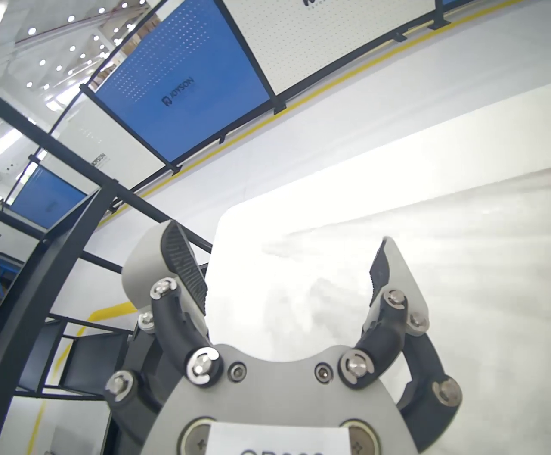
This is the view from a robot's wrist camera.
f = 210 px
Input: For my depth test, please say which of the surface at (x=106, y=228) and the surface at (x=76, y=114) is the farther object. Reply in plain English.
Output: It would be the surface at (x=106, y=228).
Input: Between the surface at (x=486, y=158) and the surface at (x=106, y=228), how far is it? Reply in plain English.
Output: It comes to 354 cm.
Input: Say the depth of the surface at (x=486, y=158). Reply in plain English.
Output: I'd say 20 cm.
